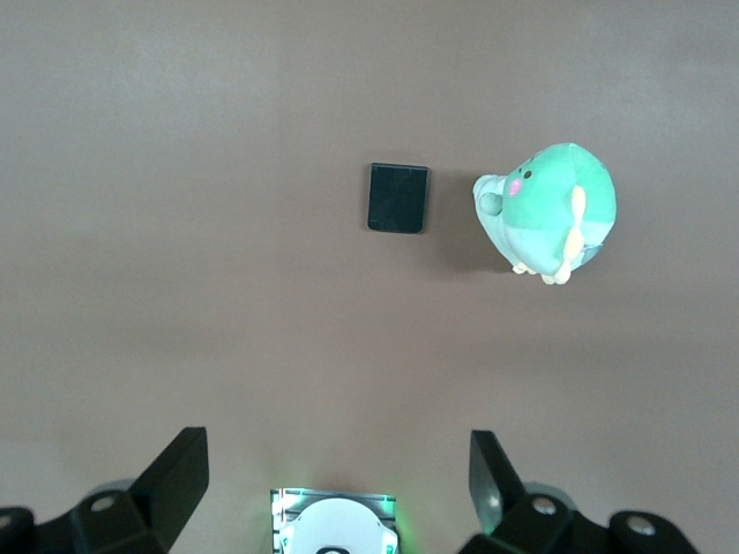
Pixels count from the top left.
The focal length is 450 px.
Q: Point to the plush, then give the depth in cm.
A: 555,209, 40.2 cm
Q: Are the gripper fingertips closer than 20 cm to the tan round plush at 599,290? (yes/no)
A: I can't tell, because I don't see any tan round plush.
